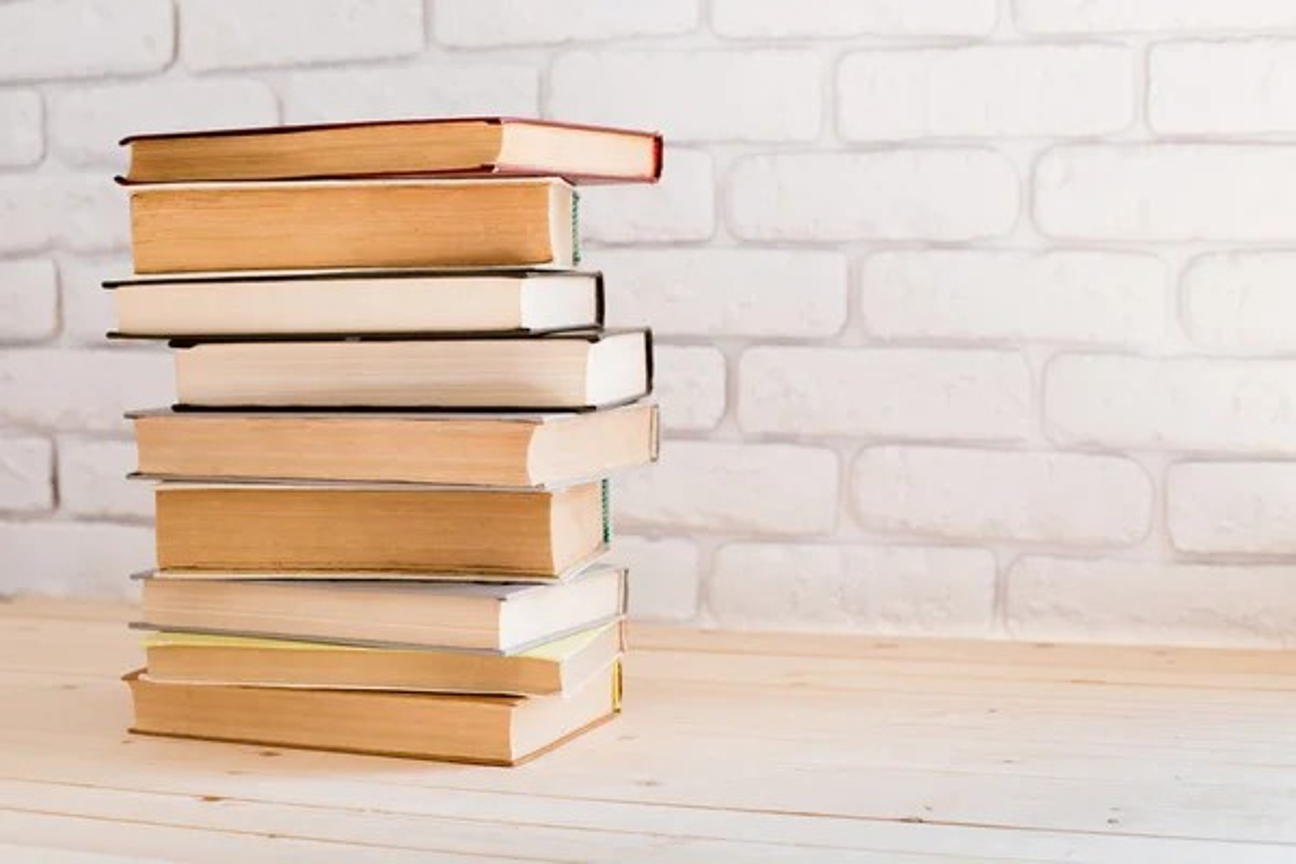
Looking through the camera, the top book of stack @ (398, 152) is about 1.23 meters away.
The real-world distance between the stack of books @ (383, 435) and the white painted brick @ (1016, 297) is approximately 0.46 meters.
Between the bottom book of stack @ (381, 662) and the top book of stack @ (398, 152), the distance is 0.24 meters.
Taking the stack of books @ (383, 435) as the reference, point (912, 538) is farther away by 0.34 meters.
